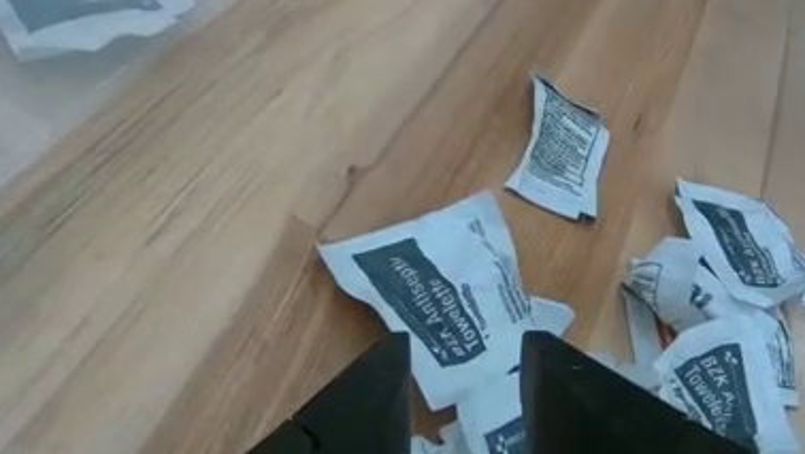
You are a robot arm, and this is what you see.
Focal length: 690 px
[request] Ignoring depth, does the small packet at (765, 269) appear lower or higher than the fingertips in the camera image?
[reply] higher
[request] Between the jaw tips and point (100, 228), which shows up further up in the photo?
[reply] point (100, 228)
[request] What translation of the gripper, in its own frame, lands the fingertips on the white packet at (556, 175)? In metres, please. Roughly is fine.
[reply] 0.04 metres right / 0.00 metres up / 0.11 metres forward
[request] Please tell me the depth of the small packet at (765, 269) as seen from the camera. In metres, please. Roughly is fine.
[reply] 0.22 metres
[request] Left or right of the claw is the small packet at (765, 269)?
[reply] right
